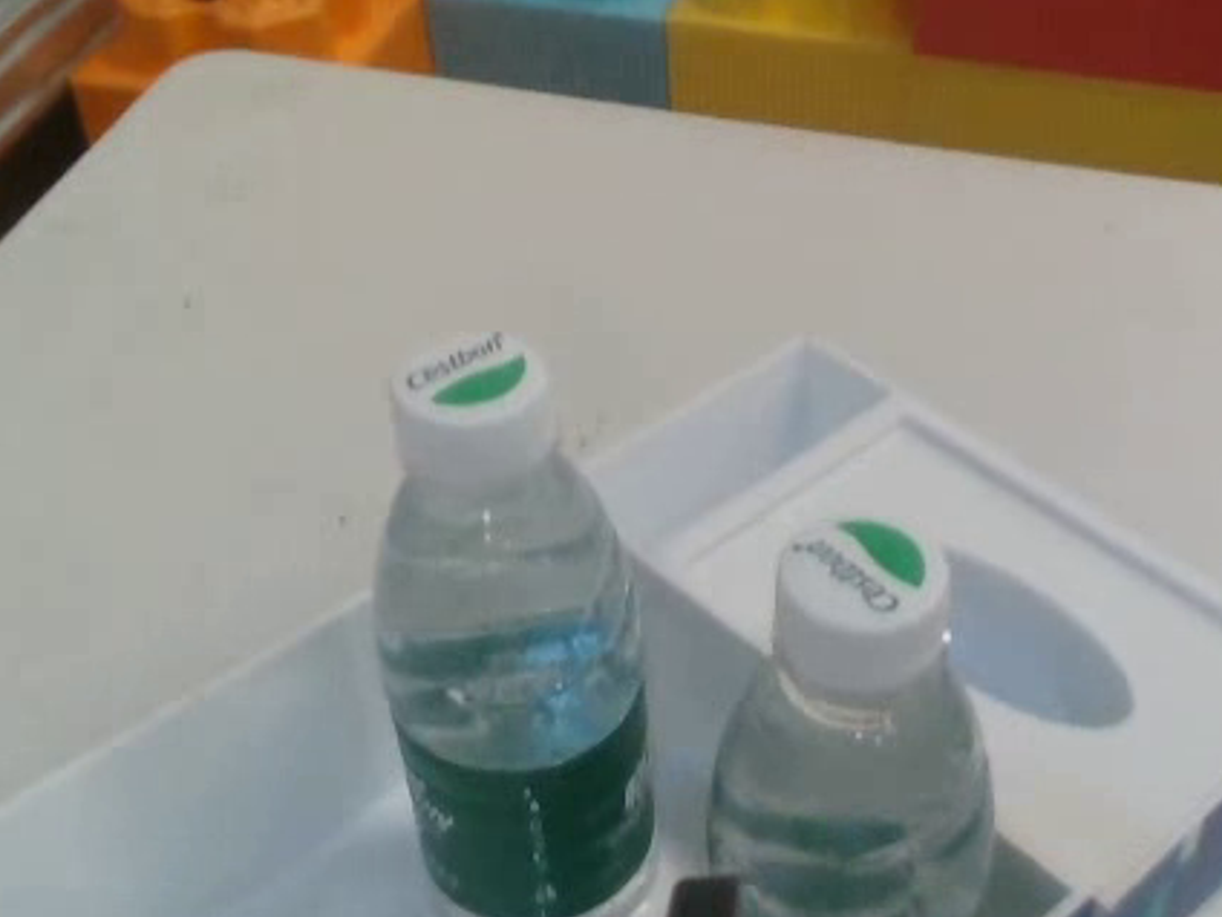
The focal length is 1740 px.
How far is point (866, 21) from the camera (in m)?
1.052
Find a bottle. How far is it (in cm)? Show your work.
Location: (851, 817)
Edges: (709, 840), (989, 784)
Size in pixels = sqrt((989 - 709)^2 + (840 - 784)^2) = 286 px
Real size: about 5.8 cm
Depth = focal length * real size / size in pixels = 1740 * 5.8 / 286 = 35.3 cm
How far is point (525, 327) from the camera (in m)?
0.678
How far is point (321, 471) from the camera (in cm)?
61.4
